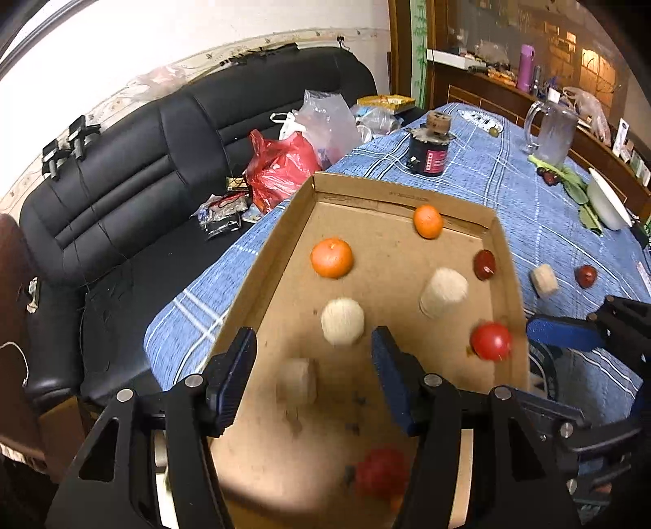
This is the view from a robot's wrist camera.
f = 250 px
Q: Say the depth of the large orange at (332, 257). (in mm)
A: Around 194 millimetres.
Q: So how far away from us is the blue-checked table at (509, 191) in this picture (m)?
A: Around 0.276 metres.
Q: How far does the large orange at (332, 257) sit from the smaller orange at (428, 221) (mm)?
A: Around 102 millimetres.
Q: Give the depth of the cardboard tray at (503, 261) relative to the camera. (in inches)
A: Around 7.2 inches.
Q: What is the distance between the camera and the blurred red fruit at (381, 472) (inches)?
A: Around 3.8 inches.
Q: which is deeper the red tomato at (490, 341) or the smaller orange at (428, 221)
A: The smaller orange.
